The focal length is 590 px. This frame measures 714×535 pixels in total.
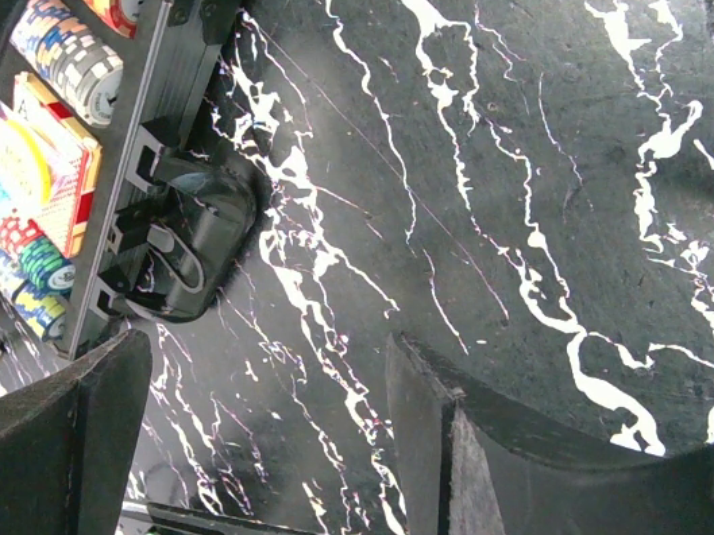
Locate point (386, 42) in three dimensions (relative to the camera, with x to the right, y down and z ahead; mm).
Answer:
(11, -93, 244)

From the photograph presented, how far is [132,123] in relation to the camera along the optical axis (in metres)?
0.270

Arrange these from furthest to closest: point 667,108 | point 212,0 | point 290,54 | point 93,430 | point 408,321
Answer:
point 408,321, point 290,54, point 212,0, point 667,108, point 93,430

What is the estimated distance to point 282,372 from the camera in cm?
36.4

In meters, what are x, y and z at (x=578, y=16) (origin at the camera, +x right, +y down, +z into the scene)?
(0.073, -0.084, 0.204)

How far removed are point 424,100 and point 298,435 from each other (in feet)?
0.765

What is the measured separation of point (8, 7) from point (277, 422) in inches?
11.05

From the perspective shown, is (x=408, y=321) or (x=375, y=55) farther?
(x=408, y=321)

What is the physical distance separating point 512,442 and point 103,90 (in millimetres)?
256

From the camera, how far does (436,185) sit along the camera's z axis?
25.6 centimetres

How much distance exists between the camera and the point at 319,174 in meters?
0.289

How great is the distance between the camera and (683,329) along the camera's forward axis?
224mm

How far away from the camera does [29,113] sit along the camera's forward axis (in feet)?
0.993

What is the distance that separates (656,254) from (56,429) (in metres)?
0.205

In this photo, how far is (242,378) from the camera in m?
0.390

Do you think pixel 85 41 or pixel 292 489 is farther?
pixel 292 489

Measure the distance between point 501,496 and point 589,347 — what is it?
193 mm

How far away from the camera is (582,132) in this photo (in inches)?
8.56

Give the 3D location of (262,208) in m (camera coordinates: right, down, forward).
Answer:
(-0.053, -0.033, 0.319)

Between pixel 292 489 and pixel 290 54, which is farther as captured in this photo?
pixel 292 489

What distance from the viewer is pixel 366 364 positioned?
0.320 metres

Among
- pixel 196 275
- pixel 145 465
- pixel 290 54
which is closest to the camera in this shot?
pixel 290 54

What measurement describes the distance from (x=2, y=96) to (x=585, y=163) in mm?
316
